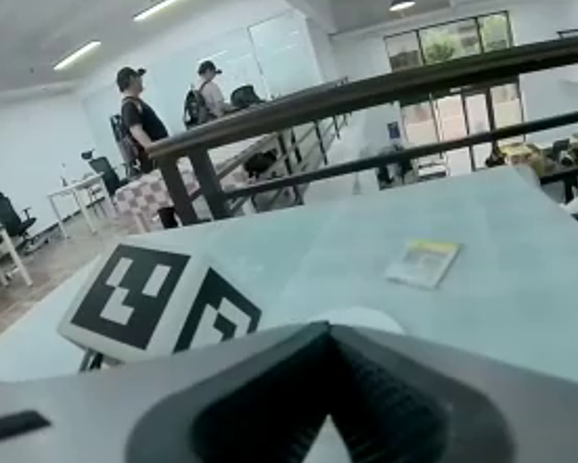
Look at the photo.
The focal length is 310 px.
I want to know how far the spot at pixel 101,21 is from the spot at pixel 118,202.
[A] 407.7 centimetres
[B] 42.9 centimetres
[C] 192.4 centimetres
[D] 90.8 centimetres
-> [A]
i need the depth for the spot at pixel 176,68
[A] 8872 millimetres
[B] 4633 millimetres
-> [B]
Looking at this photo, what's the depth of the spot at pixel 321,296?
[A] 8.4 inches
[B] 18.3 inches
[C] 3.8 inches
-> [B]
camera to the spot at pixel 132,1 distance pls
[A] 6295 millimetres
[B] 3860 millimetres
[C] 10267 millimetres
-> [B]
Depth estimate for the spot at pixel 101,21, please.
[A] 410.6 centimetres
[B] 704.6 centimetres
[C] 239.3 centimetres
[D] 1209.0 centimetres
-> [A]
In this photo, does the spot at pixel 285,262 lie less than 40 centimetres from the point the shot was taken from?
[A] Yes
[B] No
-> [B]
